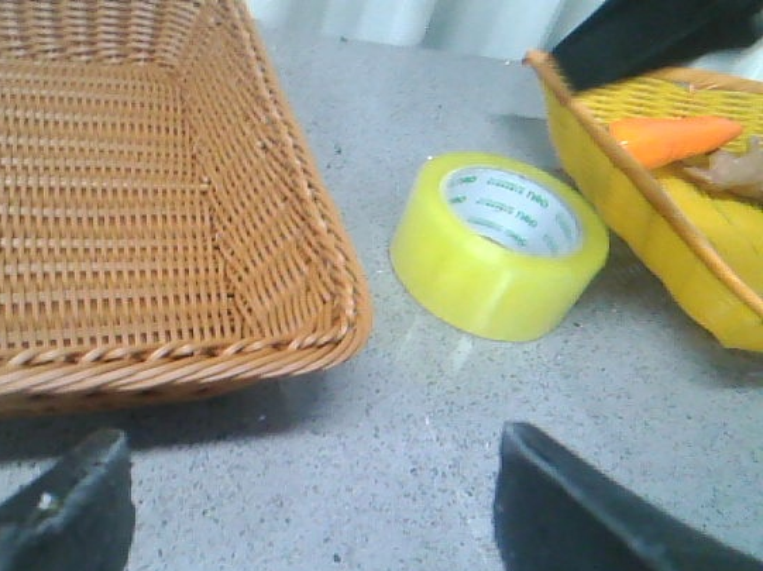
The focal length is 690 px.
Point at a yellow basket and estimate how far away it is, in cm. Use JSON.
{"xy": [698, 238], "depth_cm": 37.3}
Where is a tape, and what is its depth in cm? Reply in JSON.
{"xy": [498, 247], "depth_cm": 34.7}
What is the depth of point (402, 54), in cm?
62.0
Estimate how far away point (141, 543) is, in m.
0.25
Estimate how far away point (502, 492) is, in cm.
11.1
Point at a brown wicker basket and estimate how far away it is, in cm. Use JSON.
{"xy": [100, 222], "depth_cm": 34.8}
